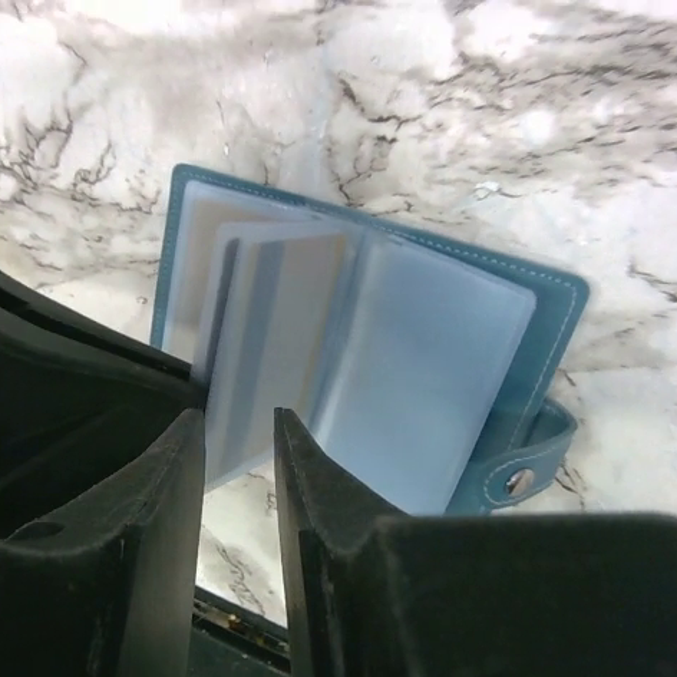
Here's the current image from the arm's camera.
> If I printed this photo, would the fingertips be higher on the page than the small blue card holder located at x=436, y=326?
No.
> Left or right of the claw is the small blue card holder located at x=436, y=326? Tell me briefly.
Right, that's it.
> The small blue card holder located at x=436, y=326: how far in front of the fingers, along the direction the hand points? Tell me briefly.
Still 45 mm.
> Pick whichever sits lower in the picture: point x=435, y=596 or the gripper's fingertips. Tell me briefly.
Point x=435, y=596 is lower in the picture.
